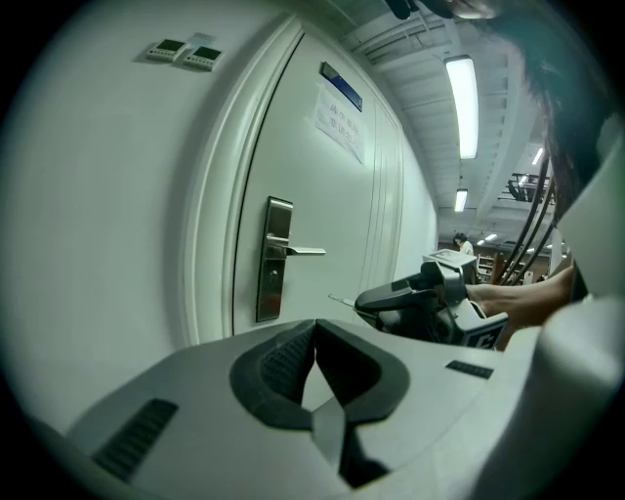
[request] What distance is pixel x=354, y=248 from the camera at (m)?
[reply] About 0.635 m.
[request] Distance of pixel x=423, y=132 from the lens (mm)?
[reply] About 1299 mm.
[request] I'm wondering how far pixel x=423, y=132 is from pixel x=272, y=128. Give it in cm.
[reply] About 211.1 cm.
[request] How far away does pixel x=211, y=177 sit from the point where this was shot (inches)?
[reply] About 9.8 in.
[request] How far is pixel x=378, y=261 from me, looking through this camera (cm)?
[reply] About 81.3 cm.
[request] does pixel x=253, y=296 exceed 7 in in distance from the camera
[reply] Yes.
